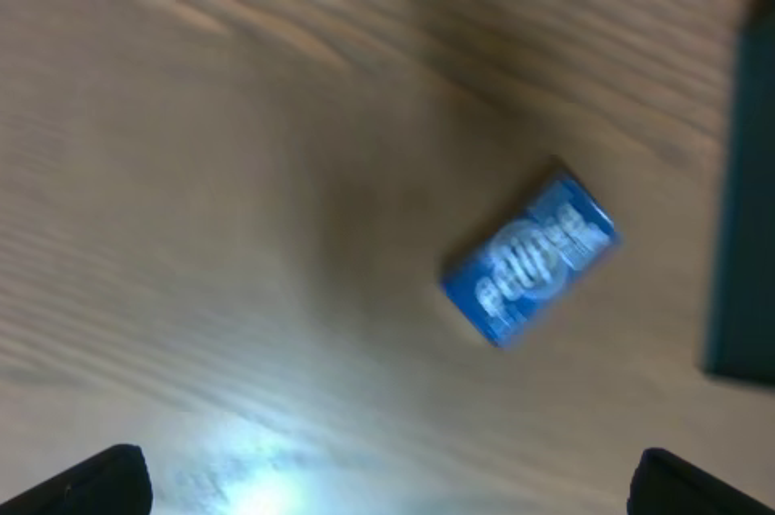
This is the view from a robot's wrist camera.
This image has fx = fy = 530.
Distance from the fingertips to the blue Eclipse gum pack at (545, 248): 166 millimetres.
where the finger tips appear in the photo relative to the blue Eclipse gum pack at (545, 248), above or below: Below.
